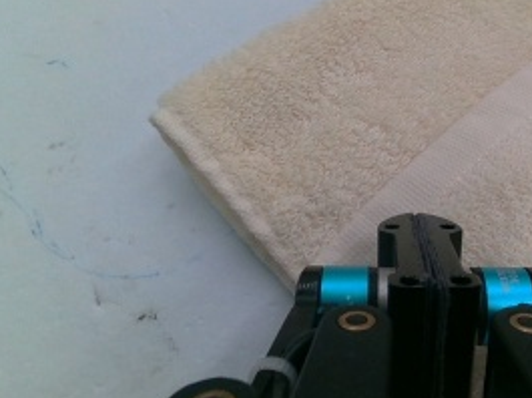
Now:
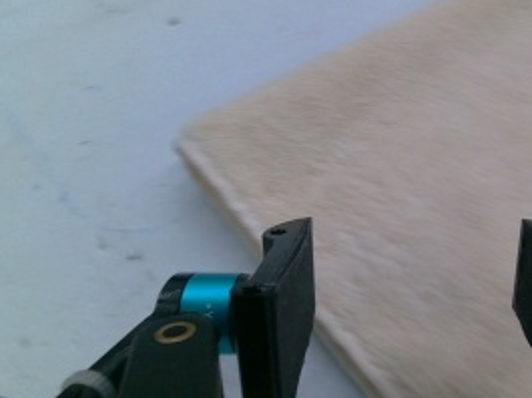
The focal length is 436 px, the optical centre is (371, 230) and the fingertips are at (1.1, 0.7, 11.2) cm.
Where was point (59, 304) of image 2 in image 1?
[51, 391]
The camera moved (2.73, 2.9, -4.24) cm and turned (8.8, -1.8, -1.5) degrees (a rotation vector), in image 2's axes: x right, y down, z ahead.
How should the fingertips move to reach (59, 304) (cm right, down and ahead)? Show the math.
Same point in image 1: (51, 391)
Lens distortion: small
Without the rotation = (51, 391) rotated by (-8.8, 1.8, 1.5) degrees = (45, 458)
Parallax in y = 458 - 304 = 154 px
Pixels from centre = 458 - 230 = 228 px
Depth = (focal length × move down - pixels from centre × move ahead) / parallax = (436 × 2.9 - 228 × (-4.24)) / 154 = (1264.4 - (-966.72)) / 154 = 2231.12 / 154 = 14.5 cm
Right of the camera = (x - centre x) × depth / focal length = (59 - 371) × 14.5 / 436 = -10.4 cm
Down from the camera = (y - centre y) × depth / focal length = (304 - 230) × 14.5 / 436 = 2.5 cm
Offset = (right, down, depth) - fingertips = (-10.4, 2.5, 14.5) - (1.1, 0.7, 11.2) = (-11.5, 1.8, 3.3) cm
Would closing now pinch that exact spot? no
